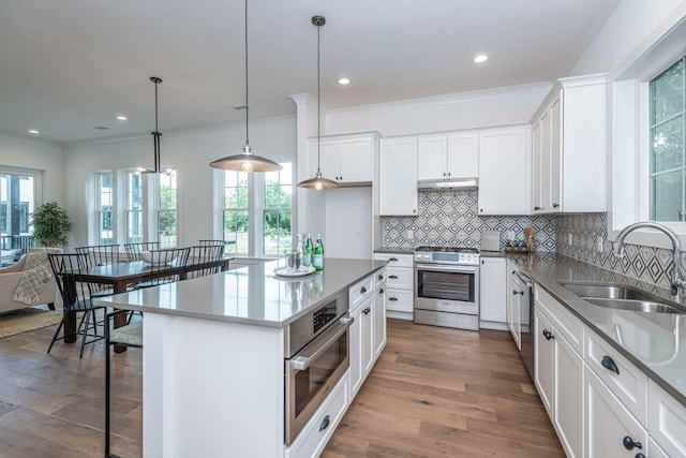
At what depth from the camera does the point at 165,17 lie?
2.58 metres

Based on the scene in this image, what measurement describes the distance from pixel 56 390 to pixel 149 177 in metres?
4.51

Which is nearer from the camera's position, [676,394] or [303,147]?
[676,394]

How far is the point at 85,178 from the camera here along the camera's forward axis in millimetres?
6598

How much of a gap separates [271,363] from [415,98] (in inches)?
158

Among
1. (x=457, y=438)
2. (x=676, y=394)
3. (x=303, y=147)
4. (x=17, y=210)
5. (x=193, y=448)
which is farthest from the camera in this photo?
(x=17, y=210)

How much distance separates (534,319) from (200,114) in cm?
518

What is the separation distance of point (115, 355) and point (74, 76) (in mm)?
3185

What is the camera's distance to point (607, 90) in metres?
2.38

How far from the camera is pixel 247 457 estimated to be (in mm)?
1341

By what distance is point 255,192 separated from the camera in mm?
5312

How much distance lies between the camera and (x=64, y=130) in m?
5.81

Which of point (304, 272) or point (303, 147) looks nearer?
point (304, 272)

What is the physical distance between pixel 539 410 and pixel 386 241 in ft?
9.12

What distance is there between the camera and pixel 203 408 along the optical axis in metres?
1.42

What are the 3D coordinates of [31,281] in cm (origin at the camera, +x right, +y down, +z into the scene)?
(-408, 69, 412)

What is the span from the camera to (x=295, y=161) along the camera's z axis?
500 cm

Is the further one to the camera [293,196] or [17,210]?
[17,210]

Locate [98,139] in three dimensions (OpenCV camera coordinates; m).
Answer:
(-5.01, -1.82, 6.43)

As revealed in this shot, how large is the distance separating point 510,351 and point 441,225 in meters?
1.77

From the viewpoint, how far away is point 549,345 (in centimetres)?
192

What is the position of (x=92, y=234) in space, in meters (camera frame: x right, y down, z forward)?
(-5.27, 0.11, 6.63)

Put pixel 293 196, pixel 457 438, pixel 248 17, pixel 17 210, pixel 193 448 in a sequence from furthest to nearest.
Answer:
pixel 17 210 → pixel 293 196 → pixel 248 17 → pixel 457 438 → pixel 193 448
